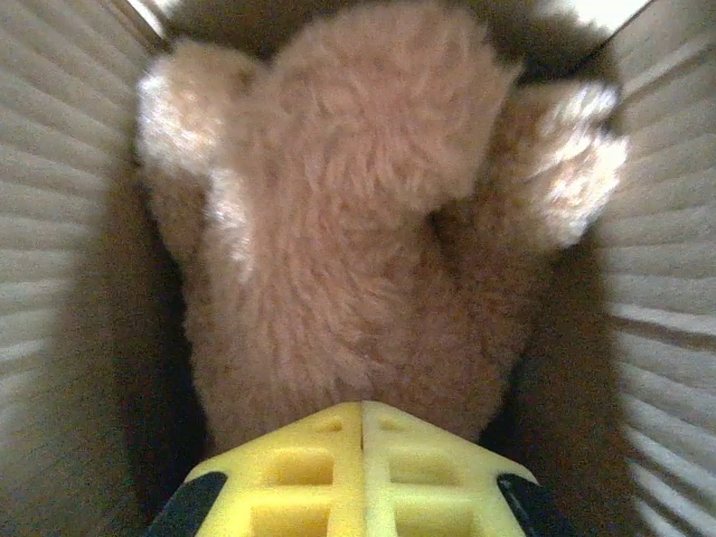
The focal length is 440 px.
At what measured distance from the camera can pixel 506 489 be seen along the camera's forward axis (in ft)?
0.199

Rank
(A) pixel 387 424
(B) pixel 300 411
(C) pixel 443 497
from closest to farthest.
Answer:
(C) pixel 443 497
(A) pixel 387 424
(B) pixel 300 411

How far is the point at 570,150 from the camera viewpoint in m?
0.102

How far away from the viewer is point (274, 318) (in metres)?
0.101

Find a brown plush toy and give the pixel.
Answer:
(358, 224)

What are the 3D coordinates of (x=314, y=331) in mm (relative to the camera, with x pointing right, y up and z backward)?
(-9, -14, -100)

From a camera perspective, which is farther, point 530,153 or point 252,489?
point 530,153

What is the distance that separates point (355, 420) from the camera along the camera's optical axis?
8.2 centimetres

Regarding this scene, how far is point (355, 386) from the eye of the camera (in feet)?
0.336

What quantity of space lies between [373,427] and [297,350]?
0.096 feet

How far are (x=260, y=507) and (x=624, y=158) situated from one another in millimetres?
103

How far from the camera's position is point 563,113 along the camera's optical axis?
101 mm

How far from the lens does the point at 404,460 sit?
0.072 metres

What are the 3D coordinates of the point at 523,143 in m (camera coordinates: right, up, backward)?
(0.040, 0.030, -0.105)

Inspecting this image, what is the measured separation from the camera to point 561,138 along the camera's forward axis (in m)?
0.101

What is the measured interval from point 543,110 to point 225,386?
103mm

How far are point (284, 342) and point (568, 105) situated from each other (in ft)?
0.280

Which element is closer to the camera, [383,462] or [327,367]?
[383,462]
